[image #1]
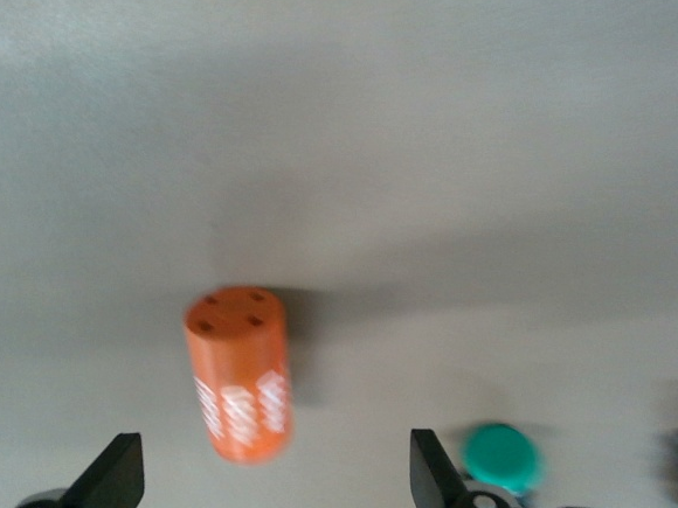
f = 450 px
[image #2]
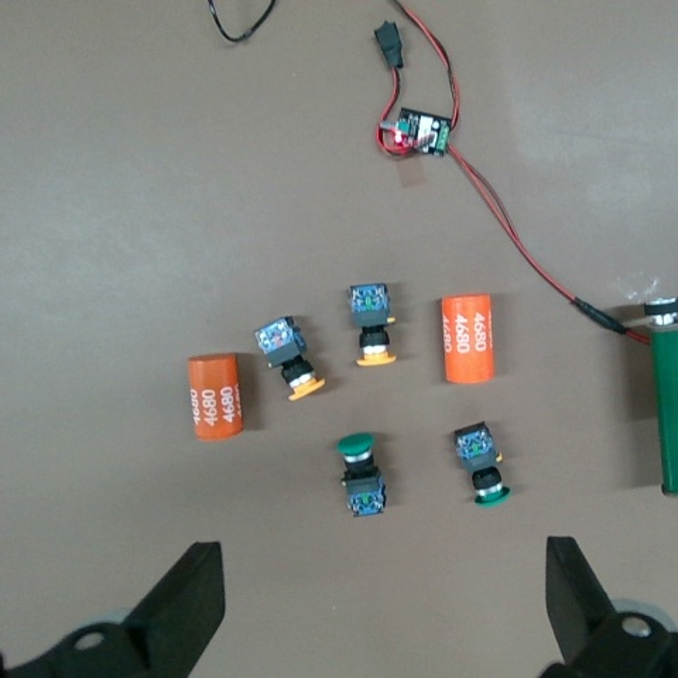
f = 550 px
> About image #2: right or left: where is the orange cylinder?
right
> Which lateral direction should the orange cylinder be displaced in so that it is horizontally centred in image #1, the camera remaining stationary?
right
